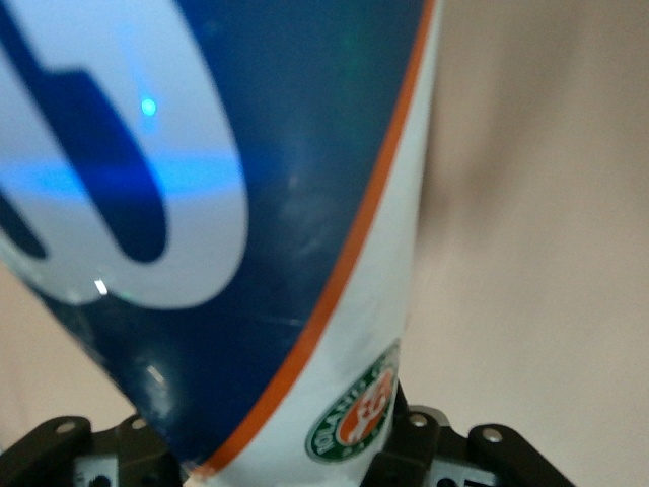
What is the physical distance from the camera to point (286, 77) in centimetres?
7.7

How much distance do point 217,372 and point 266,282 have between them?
20 mm

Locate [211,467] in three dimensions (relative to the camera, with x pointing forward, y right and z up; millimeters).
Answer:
(84, -25, -47)

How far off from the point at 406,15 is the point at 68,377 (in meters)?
0.308

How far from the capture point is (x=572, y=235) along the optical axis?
0.168 meters

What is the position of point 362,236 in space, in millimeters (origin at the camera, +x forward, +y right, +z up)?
(85, 7, 2)

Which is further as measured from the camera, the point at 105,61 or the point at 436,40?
the point at 436,40

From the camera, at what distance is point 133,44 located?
6.6 cm

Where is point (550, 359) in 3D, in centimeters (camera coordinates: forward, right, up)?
(20.1, 11.5, -5.8)

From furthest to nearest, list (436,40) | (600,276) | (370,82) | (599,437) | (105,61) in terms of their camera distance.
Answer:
(599,437)
(600,276)
(436,40)
(370,82)
(105,61)

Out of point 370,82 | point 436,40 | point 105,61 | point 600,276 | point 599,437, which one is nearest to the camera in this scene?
point 105,61

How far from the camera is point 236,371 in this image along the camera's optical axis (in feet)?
0.246

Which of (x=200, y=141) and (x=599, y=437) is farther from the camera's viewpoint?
(x=599, y=437)

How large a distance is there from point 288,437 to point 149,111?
0.224 ft

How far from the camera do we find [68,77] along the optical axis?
2.60 inches

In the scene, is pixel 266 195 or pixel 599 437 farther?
pixel 599 437

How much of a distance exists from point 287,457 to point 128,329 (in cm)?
4.2

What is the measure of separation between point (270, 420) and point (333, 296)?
0.090 ft

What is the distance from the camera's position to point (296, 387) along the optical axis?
0.077 meters

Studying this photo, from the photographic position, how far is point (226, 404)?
0.250 feet

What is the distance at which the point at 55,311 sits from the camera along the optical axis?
0.077 metres

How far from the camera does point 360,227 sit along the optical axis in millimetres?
85

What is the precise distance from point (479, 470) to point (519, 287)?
0.115 meters
